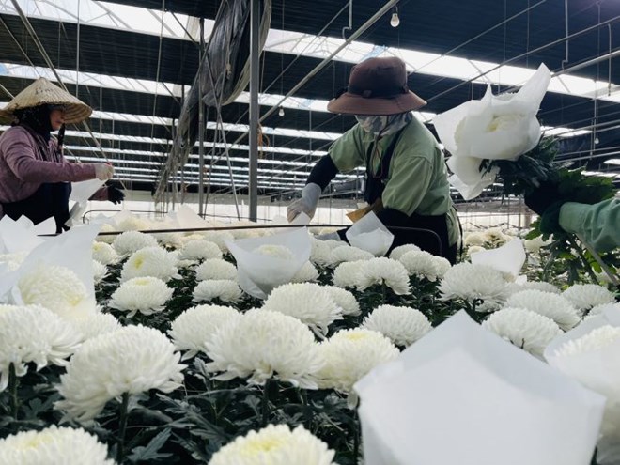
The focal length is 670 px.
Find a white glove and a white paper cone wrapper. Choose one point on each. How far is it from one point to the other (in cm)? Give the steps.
White glove: pixel (304, 202), depth ≈ 260.7 cm
White paper cone wrapper: pixel (266, 266), depth ≈ 140.3 cm
Difference across the image ≈ 20.1 cm
Depth difference = 260.7 - 140.3 = 120.4 cm
Straight-line distance = sqrt(difference across the image^2 + depth difference^2) = sqrt(20.1^2 + 120.4^2) = 122.1 cm
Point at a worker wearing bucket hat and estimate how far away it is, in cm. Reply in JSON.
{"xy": [390, 161], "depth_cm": 243.9}
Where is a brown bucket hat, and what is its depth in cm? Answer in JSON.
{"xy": [377, 89], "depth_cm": 242.7}
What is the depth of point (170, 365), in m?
1.065
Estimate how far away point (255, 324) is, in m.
1.083
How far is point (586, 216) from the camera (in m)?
1.434
